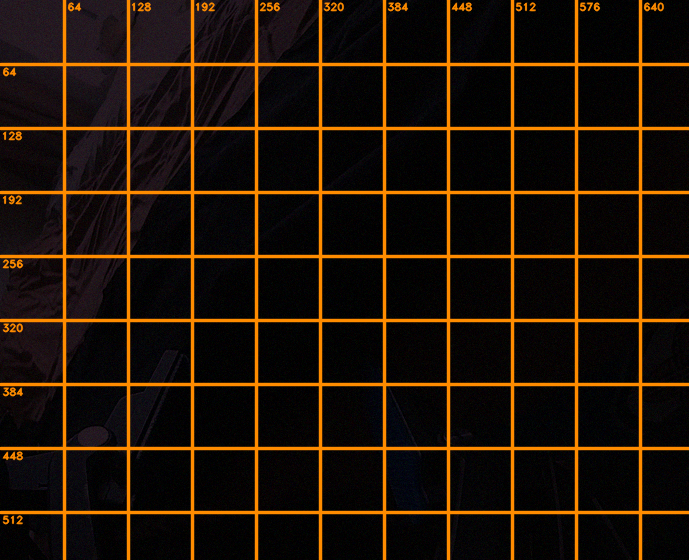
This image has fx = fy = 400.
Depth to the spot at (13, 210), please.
1.38 m

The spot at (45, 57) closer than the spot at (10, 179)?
Yep

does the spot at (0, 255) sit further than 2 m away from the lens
Nope

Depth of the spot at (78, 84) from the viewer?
1.29 m

